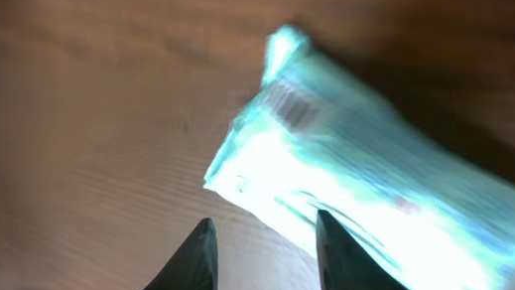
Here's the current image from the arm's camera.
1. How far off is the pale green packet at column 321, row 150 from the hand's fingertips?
About 0.047 m
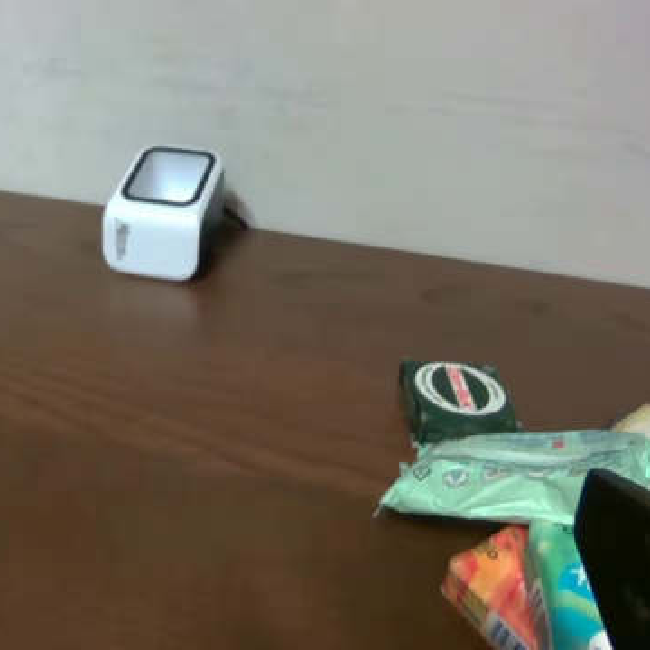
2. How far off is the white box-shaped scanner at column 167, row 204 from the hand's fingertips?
About 0.432 m
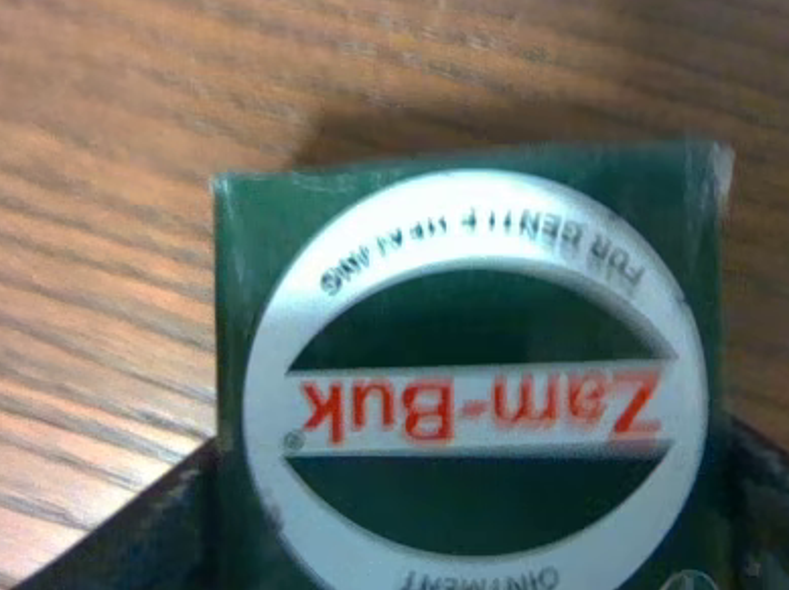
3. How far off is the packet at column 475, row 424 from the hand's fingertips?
About 0.025 m
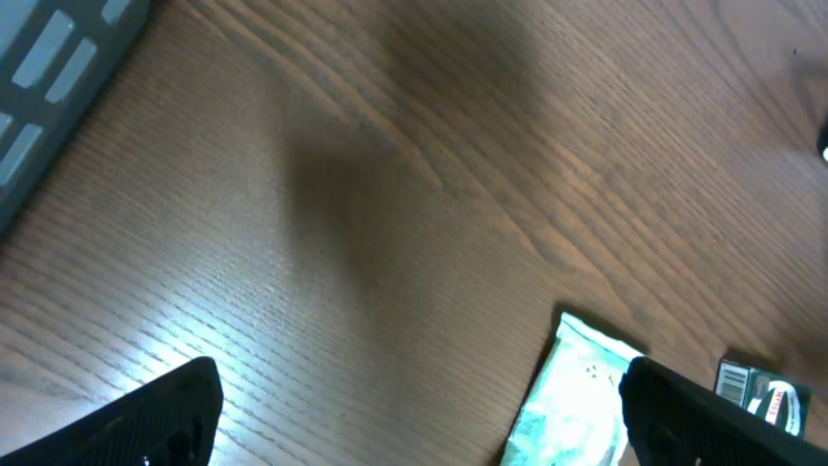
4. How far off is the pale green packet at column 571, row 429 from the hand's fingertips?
About 0.187 m
